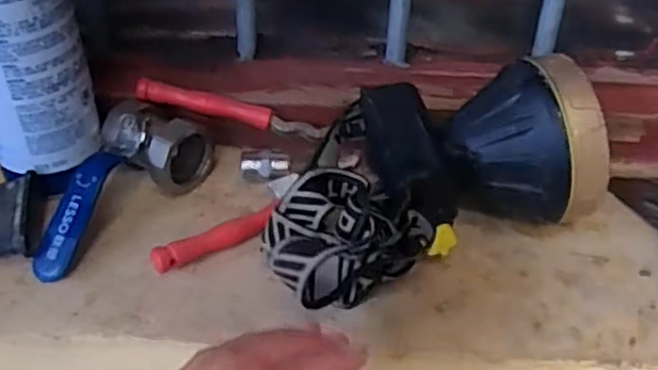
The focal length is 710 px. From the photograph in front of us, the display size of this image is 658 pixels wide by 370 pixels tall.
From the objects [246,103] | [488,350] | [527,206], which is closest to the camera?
[488,350]

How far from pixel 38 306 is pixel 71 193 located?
65mm

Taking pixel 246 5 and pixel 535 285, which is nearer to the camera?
pixel 535 285

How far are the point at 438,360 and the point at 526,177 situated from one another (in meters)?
0.110

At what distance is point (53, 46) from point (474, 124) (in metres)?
0.238

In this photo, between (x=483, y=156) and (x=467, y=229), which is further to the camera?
(x=467, y=229)

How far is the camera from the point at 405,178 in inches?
14.51

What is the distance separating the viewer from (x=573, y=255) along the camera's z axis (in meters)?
0.416

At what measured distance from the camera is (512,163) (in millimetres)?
386

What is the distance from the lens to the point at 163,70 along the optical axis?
0.503 m

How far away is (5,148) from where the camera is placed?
1.427 feet

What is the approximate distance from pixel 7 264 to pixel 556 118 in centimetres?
31.5

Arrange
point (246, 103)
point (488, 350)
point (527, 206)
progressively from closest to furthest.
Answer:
point (488, 350), point (527, 206), point (246, 103)

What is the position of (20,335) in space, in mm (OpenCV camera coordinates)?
(-157, 77, 372)

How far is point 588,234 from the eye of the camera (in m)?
0.431

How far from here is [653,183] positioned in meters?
0.448

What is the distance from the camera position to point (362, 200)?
1.171 feet

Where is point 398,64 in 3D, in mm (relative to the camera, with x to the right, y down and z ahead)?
(48, -84, 491)

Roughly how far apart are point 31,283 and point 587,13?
1.451 feet

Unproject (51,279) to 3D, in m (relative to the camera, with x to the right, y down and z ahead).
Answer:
(-0.153, 0.052, 0.400)

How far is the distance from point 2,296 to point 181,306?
3.74 inches

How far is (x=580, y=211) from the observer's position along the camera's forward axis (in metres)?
0.392

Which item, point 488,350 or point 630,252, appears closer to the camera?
point 488,350
